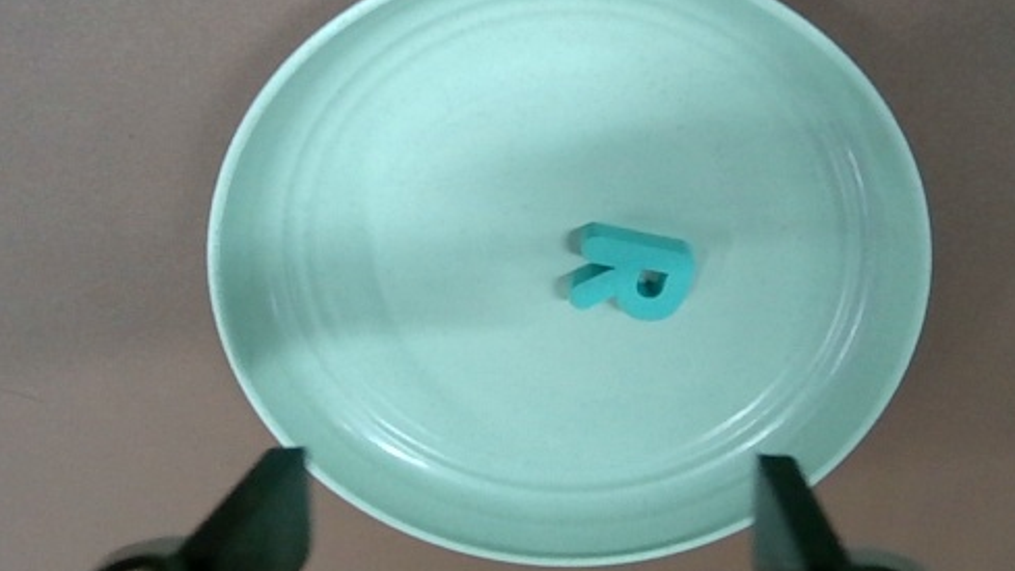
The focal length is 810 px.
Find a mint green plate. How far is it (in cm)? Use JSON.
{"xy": [524, 94], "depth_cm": 22.2}
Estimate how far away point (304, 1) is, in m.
0.21
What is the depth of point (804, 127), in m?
0.22
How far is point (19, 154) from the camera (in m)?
0.23
